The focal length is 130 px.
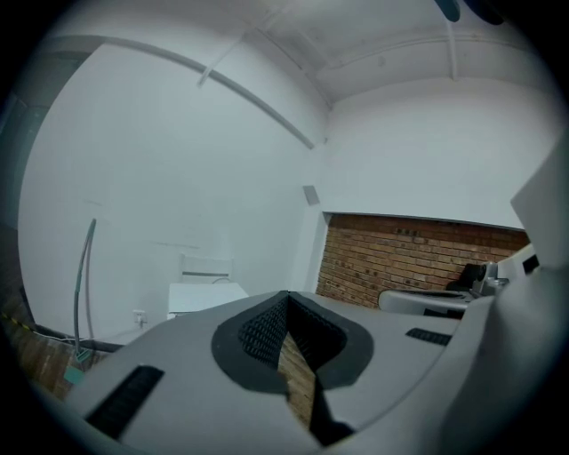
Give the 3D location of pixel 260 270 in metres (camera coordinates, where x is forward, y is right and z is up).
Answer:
(1.093, -0.215, -0.373)

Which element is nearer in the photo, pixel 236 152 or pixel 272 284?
pixel 236 152

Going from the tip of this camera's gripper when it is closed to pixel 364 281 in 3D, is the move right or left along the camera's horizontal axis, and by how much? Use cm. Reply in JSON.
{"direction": "right", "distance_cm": 70.2}

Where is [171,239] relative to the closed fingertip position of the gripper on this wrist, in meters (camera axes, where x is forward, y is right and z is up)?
(0.540, -0.682, -0.023)

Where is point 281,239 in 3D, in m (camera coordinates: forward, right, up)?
(1.220, -0.038, -0.118)

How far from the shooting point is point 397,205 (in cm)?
85.9

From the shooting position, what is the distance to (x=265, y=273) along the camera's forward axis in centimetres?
113.3

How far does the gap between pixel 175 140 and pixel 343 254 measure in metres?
1.608

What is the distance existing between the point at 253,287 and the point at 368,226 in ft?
3.824

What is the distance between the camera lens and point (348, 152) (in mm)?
1228

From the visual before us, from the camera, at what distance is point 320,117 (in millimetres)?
1362

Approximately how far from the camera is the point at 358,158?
1.141 m

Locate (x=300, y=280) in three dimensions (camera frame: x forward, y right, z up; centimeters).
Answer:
(131.0, 14.8, -55.0)

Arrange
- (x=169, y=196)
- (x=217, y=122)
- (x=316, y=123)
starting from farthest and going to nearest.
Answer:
(x=316, y=123) > (x=217, y=122) > (x=169, y=196)

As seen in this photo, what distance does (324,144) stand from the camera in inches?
55.91

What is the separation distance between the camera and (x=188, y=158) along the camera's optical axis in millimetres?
665

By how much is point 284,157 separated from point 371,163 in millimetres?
812

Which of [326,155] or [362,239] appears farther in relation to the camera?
[326,155]

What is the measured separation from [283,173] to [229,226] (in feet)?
2.154

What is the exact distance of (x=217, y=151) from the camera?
30.46 inches

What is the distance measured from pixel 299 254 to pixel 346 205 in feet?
2.197

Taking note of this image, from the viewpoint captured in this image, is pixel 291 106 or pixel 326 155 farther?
pixel 326 155

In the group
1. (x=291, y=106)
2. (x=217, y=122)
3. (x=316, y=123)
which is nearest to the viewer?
(x=217, y=122)

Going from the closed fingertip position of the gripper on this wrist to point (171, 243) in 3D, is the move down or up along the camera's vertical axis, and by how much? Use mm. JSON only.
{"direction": "down", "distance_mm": 49}

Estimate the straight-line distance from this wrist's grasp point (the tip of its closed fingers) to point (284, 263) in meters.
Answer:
1.207

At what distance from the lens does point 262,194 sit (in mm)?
1048

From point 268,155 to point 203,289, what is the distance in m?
1.084
